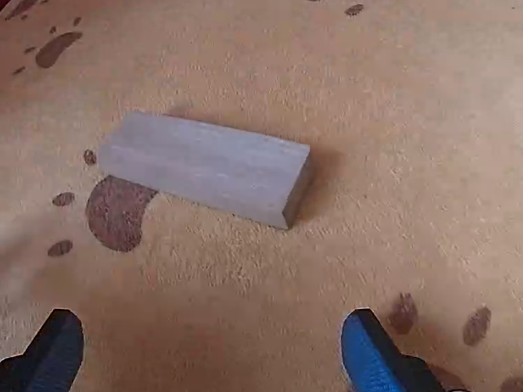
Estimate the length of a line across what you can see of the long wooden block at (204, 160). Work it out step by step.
Actual size ≈ 3.1 cm
Edges: (193, 200), (216, 125)
Size in the image = √((216 - 193)² + (200 - 125)²) = 78 px
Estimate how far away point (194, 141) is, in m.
0.171
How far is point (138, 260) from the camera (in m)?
0.166
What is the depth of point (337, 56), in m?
0.197
